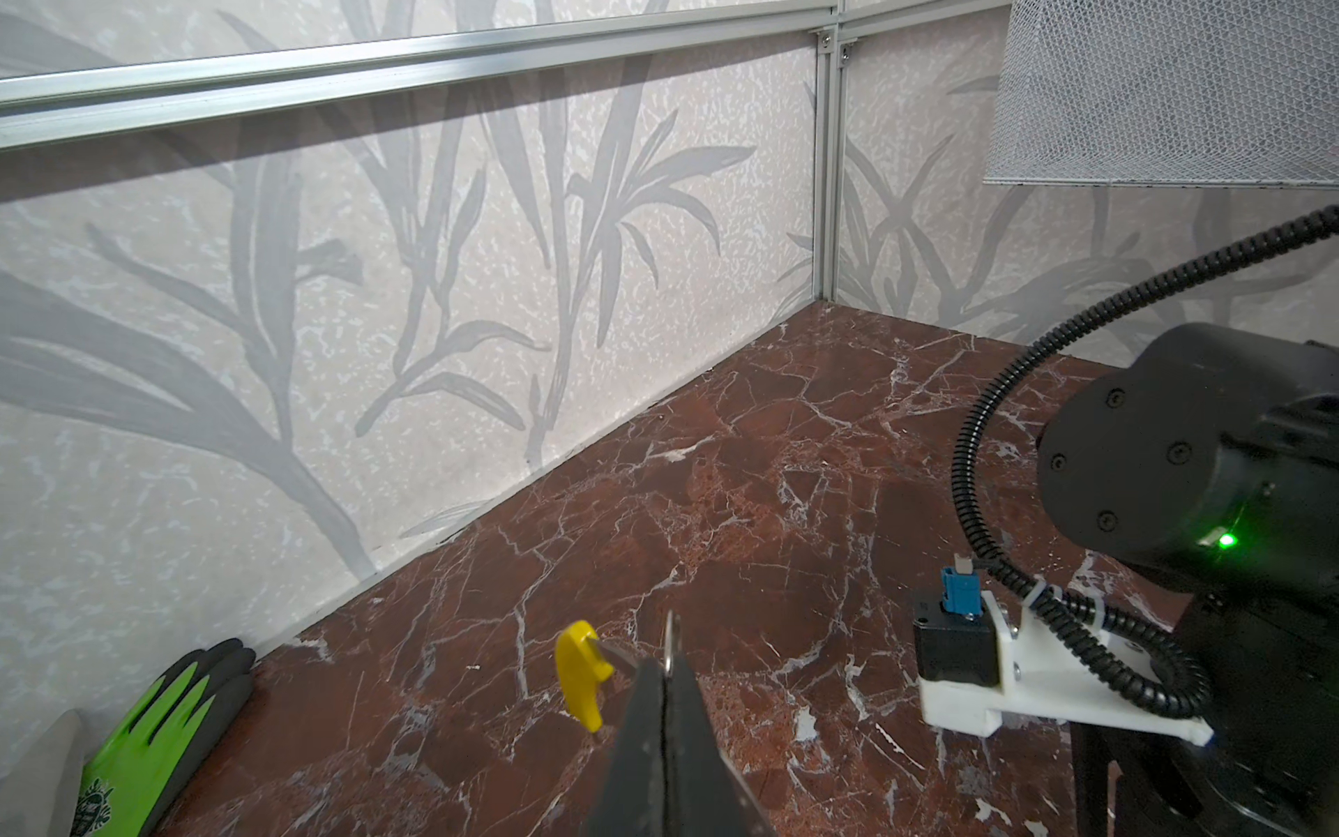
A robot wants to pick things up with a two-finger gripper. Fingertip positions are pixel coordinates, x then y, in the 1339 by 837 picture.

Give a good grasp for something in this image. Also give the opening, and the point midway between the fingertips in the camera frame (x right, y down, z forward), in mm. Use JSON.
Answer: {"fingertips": [[603, 640], [605, 741]], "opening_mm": 32, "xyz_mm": [-21, 85, 158]}

